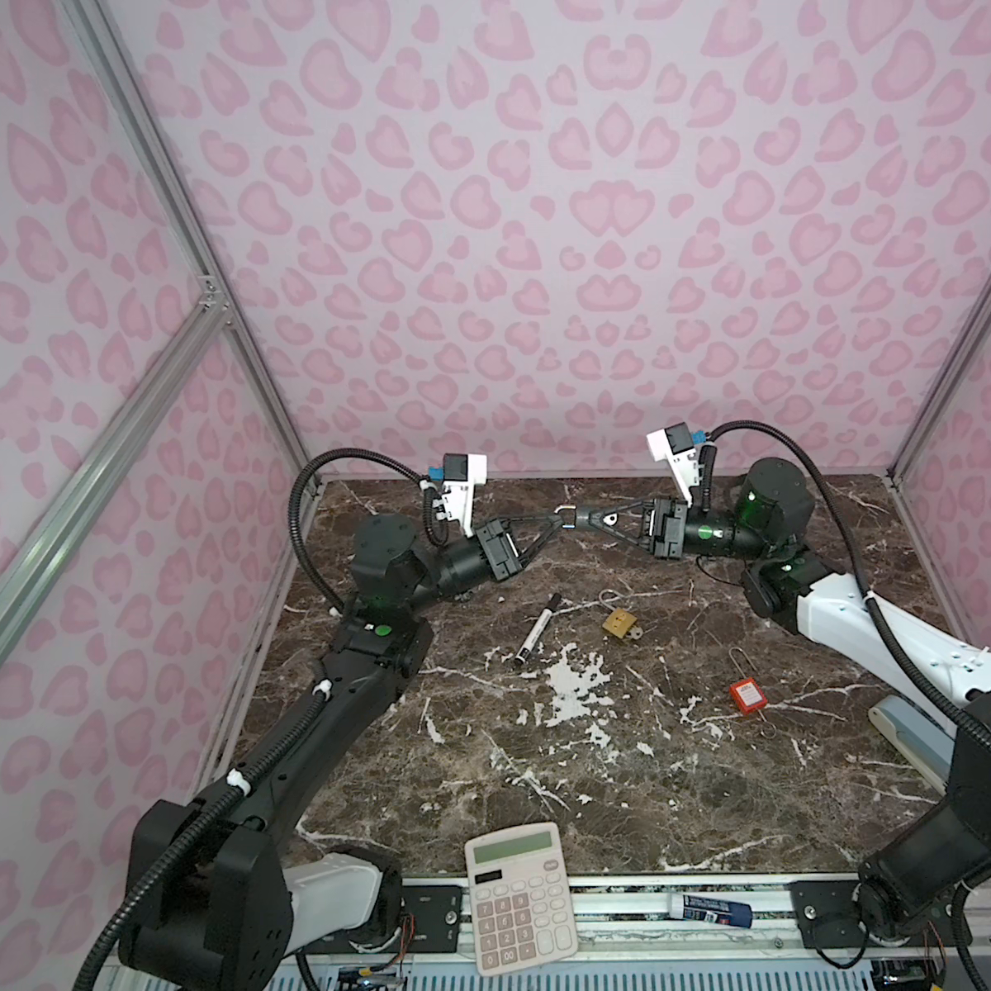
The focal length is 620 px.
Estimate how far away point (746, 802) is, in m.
0.836
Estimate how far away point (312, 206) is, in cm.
87.7
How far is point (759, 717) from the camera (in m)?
0.893
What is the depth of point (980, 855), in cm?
51.5
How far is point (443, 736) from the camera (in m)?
0.898
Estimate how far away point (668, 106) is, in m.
0.797
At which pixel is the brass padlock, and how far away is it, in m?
(620, 622), 1.001 m
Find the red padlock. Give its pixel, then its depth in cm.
(747, 694), 91.9 cm
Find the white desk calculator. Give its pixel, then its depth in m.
(521, 914), 0.733 m
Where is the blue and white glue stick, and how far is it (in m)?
(699, 909), 0.733 m
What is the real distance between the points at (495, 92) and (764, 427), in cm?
54.7
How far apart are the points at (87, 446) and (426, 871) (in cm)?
65.6
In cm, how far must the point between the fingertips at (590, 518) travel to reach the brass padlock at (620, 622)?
35.0
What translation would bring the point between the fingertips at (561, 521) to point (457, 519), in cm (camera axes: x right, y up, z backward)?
-11.3, 0.2, 3.1
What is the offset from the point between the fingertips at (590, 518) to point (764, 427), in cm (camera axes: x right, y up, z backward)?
20.2, 10.5, -1.7
